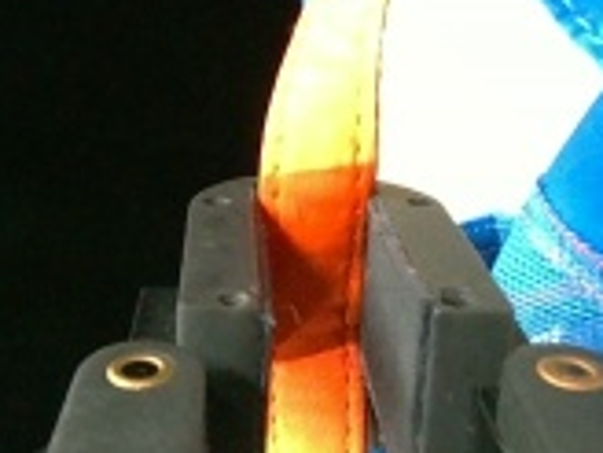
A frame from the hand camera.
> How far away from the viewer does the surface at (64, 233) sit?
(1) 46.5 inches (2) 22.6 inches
1
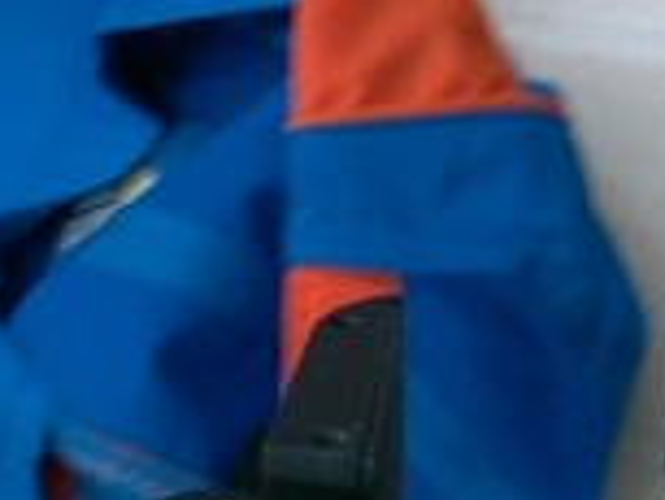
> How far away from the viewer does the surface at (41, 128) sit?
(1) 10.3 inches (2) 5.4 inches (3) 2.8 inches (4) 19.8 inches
1
